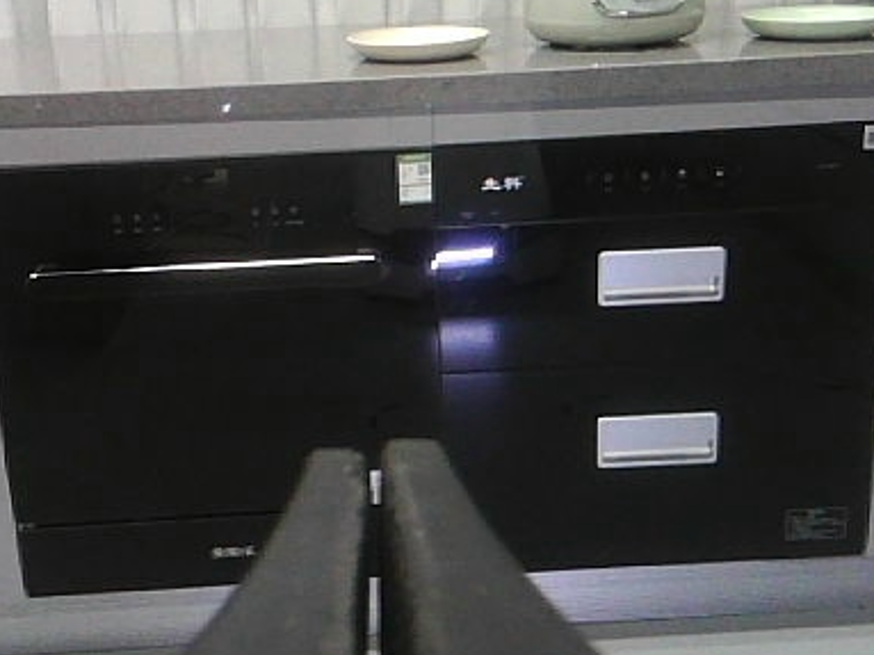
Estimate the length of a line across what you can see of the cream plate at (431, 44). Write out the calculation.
Actual size ≈ 17.9 cm
Endpoints: (350, 44), (484, 44)
Size in pixels = 484 − 350 = 134 px
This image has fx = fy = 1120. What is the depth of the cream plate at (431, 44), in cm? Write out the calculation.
Distance = focal length × actual size ÷ size in pixels = 1120 × 17.9 ÷ 134 = 149.6 cm
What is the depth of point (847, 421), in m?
1.536
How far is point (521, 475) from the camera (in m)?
1.547
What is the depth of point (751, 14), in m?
1.560
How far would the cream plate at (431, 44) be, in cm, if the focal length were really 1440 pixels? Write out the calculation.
Distance = focal length × actual size ÷ size in pixels = 1440 × 17.9 ÷ 134 = 192.4 cm
